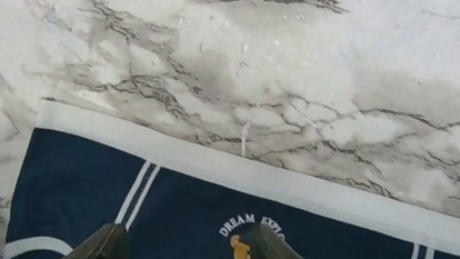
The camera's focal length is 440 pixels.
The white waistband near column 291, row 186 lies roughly 3 in from the fingertips.
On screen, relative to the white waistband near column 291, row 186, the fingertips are lower.
